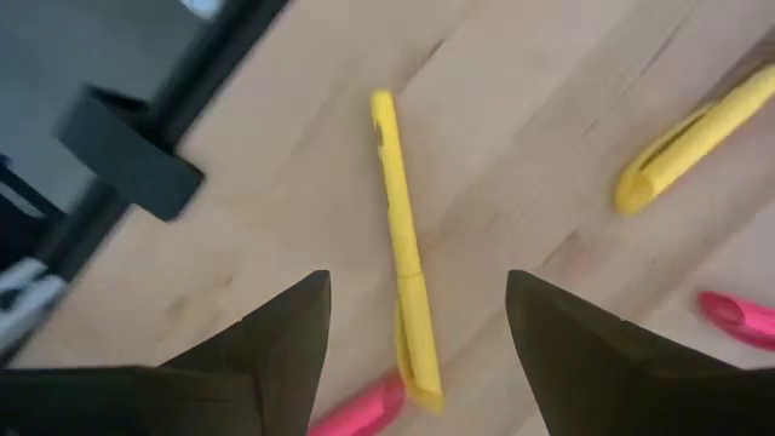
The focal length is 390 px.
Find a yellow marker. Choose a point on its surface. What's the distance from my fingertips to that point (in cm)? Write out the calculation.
Where the fingertips would meet: pixel (422, 287), depth ~ 10.9 cm
Yellow marker: pixel (415, 345), depth ~ 16.5 cm
Ahead = object depth - fingertip depth = 16.5 - 10.9 = 5.6 cm
Right of the fingertips ~ 0.3 cm
Down from the fingertips ~ 3.4 cm
Total distance = sqrt(ahead**2 + right**2 + down**2) = sqrt(5.6**2 + 0.3**2 + 3.4**2) = 6.6 cm
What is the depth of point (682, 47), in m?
0.153
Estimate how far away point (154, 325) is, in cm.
17.7
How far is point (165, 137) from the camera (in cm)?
16.4
